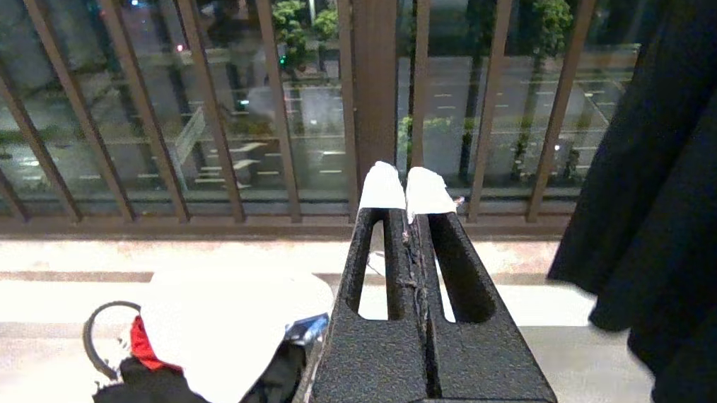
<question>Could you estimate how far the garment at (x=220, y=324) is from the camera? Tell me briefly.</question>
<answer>727 millimetres from the camera.</answer>
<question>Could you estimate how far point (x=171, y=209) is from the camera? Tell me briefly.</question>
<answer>1060 millimetres from the camera.</answer>
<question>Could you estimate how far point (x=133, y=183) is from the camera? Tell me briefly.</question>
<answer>1012 millimetres from the camera.</answer>
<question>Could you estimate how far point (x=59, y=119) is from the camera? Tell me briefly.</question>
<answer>902 millimetres from the camera.</answer>
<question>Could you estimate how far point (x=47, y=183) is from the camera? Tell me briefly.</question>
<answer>1022 millimetres from the camera.</answer>
